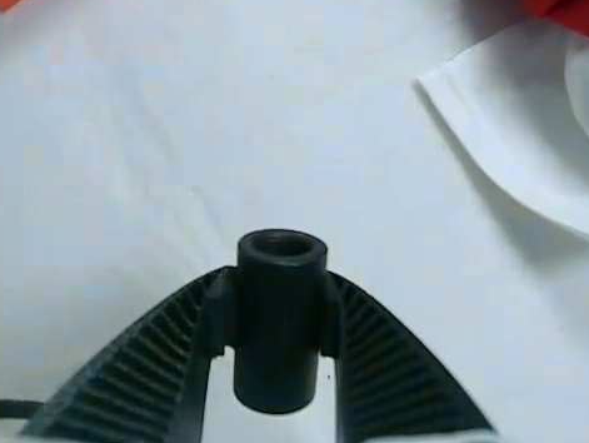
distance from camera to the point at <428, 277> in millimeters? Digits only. 215
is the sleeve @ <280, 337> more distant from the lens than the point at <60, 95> no
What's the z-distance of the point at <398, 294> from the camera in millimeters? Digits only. 215
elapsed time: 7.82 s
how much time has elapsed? 7.82 s have elapsed.
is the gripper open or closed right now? it's partly open, with its fingers closed around something.
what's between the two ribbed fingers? a short black hollow cylinder
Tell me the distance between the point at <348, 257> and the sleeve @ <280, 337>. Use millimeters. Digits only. 92
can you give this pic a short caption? gripper holding a black tube over a white surface
